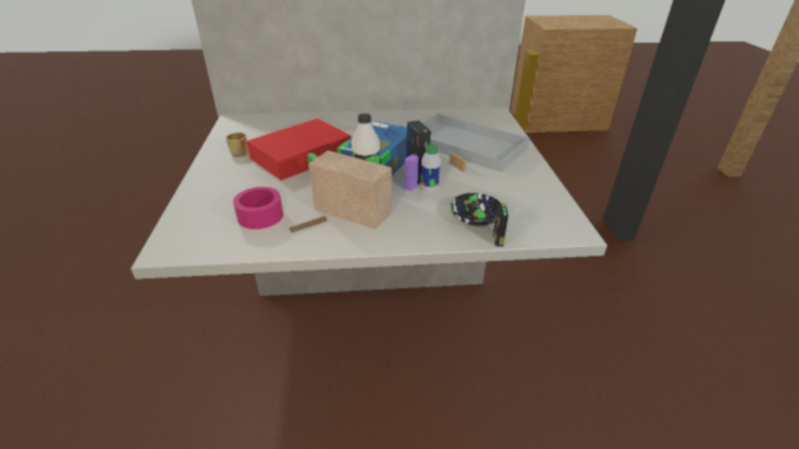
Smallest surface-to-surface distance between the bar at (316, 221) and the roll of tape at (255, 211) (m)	0.042
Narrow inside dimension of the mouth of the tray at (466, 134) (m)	0.170
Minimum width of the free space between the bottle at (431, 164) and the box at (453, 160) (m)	0.099
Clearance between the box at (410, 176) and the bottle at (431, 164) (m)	0.010
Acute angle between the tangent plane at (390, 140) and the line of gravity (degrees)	89
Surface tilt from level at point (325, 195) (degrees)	90
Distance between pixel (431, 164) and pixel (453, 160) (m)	0.165
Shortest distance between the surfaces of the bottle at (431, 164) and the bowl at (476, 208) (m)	0.080
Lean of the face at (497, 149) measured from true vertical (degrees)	90
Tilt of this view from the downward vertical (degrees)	54
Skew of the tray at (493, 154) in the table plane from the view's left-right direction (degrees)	36
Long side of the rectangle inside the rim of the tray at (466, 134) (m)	0.302
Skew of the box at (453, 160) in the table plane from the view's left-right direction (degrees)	57
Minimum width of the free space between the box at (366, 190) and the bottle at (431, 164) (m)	0.127
